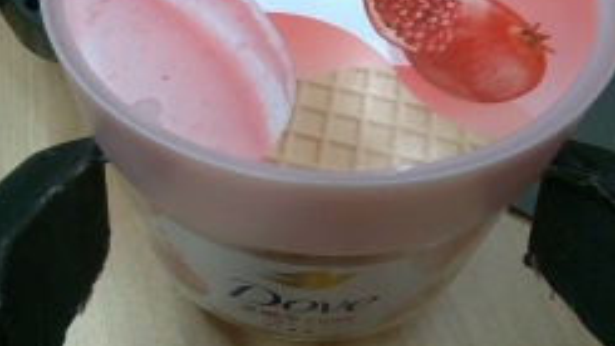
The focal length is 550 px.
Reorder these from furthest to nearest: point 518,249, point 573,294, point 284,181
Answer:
point 518,249 > point 573,294 > point 284,181

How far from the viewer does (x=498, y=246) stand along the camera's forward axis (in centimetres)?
16.2

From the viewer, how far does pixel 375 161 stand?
0.206 feet

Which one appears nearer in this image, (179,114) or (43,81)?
(179,114)

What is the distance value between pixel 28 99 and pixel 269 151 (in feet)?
0.484

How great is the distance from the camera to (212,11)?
0.073 m

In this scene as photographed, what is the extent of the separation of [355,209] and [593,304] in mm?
43

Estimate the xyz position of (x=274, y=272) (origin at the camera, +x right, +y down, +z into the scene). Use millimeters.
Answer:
(-5, 14, 78)

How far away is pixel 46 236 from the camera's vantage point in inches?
2.63

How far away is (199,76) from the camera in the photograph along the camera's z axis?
2.66 inches

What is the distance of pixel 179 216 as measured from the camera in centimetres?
7.4

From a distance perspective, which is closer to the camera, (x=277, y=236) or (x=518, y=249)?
(x=277, y=236)

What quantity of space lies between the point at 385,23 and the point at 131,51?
0.110 feet

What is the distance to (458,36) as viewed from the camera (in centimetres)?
7.2

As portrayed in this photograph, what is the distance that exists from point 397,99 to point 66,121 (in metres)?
0.140

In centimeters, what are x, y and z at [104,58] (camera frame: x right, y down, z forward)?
(-2.6, -1.5, 6.8)

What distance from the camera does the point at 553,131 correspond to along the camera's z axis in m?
0.067

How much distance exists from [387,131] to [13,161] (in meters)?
0.143

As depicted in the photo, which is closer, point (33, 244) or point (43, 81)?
point (33, 244)

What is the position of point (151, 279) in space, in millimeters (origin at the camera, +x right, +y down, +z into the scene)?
(-43, 29, 150)

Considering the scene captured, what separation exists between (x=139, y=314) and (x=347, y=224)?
0.098m

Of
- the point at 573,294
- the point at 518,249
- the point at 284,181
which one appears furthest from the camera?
the point at 518,249

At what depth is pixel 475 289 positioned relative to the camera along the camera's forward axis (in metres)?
0.155
